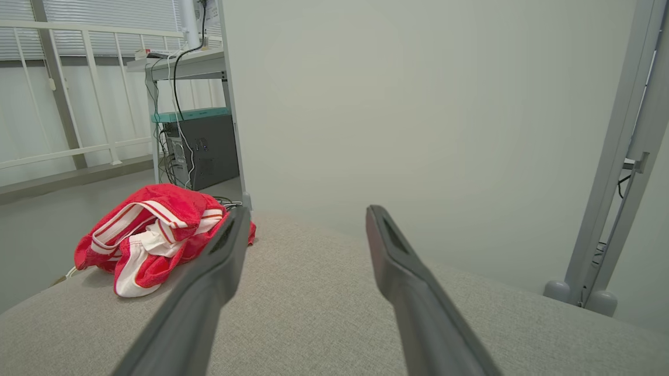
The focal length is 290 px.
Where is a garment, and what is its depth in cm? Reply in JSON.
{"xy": [152, 235], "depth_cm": 39.0}
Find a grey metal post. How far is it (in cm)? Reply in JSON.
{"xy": [69, 126], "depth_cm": 154.0}
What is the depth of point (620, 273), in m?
0.475
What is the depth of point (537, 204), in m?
0.526
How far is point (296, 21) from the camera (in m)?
0.752
